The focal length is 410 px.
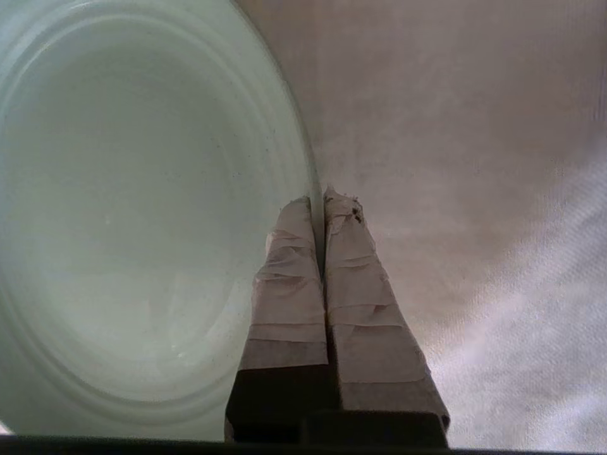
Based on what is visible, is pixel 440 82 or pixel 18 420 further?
pixel 18 420

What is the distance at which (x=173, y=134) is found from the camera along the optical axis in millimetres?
164

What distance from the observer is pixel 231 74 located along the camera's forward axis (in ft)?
0.477

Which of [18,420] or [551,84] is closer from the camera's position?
[551,84]

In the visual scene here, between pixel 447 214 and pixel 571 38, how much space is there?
0.052m

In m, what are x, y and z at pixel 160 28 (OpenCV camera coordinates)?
(-0.053, -0.074, 0.149)

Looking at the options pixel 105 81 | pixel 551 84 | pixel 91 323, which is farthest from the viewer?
pixel 91 323

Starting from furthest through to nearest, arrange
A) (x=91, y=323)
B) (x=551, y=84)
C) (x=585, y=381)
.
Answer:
(x=91, y=323)
(x=585, y=381)
(x=551, y=84)

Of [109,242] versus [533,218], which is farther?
[109,242]

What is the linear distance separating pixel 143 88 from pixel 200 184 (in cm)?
4.5

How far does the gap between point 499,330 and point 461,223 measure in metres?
0.036

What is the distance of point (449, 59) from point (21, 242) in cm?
20.1

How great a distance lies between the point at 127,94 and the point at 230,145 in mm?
51

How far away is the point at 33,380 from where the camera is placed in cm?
18.3

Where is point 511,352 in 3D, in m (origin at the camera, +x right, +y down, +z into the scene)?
(0.064, 0.039, 0.129)

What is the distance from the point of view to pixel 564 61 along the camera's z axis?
4.09 inches

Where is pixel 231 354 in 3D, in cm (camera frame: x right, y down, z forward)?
(-3.0, 5.3, 16.8)

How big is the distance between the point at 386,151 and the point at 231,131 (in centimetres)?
6.1

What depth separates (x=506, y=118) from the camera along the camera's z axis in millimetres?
111

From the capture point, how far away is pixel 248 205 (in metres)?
0.158

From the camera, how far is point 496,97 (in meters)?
0.110

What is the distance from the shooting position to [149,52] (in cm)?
15.6

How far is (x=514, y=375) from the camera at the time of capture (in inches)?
5.20
